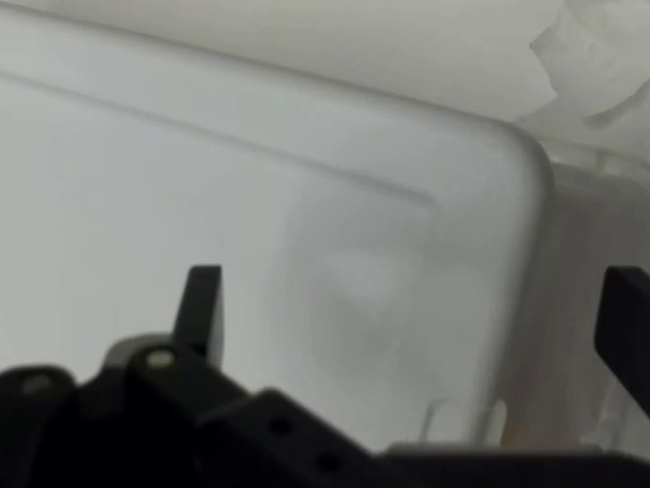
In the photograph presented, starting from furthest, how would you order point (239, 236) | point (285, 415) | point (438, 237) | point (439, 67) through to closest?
1. point (439, 67)
2. point (239, 236)
3. point (438, 237)
4. point (285, 415)

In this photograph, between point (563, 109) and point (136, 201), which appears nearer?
point (136, 201)

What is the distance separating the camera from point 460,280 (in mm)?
177

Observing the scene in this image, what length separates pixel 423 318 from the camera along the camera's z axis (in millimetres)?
182

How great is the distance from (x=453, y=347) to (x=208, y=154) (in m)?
0.09

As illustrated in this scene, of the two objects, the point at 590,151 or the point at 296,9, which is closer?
the point at 590,151

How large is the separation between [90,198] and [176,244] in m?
0.04

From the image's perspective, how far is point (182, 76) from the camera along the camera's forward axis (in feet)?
0.66

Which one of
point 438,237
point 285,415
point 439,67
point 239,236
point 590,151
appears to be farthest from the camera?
point 439,67

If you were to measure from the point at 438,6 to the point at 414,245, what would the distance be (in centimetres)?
14.7

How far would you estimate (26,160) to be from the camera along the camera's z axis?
0.741 feet

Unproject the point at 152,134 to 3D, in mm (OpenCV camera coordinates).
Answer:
(-52, -33, 207)

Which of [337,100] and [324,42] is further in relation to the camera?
[324,42]

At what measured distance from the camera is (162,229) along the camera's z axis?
0.21 metres

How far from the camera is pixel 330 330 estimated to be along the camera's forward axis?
0.633 ft

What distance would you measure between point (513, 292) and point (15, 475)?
0.12 m

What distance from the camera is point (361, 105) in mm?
183

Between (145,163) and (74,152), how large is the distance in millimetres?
28

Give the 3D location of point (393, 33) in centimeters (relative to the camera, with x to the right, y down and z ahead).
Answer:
(2.9, -8.9, 29.5)

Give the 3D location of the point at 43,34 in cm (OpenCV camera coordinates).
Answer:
(-9.1, -6.8, 21.7)

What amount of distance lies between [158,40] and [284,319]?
93 millimetres

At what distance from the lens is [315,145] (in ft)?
0.62

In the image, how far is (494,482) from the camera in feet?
0.31
